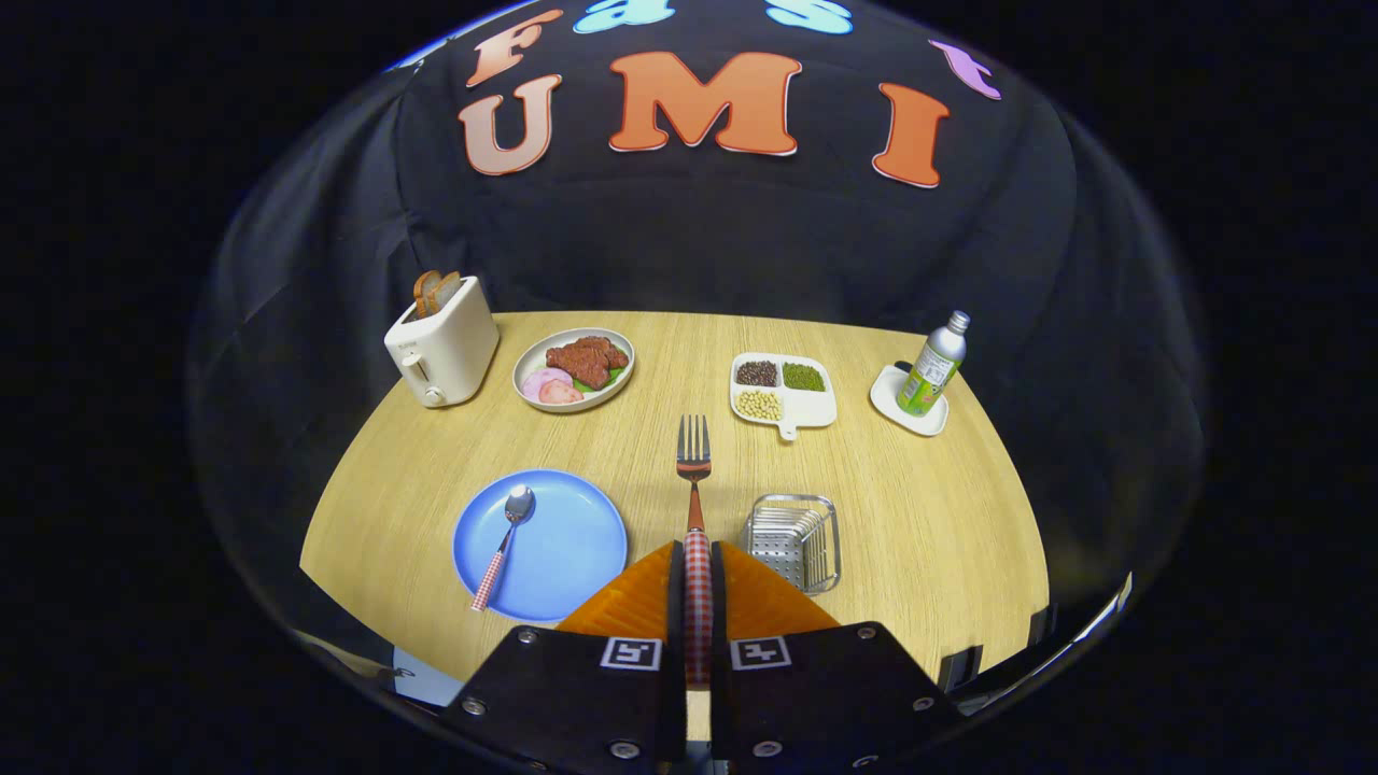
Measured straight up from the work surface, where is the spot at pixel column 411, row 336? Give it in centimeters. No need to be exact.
16 centimetres
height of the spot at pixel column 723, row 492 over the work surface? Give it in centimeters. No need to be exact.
0 centimetres
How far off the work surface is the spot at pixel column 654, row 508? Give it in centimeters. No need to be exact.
0 centimetres
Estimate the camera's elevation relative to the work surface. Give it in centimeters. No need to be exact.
36 centimetres
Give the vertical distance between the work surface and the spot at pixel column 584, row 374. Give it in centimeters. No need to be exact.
2 centimetres
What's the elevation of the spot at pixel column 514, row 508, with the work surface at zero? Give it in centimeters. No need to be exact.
2 centimetres
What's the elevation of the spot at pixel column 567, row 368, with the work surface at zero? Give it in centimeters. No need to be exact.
2 centimetres
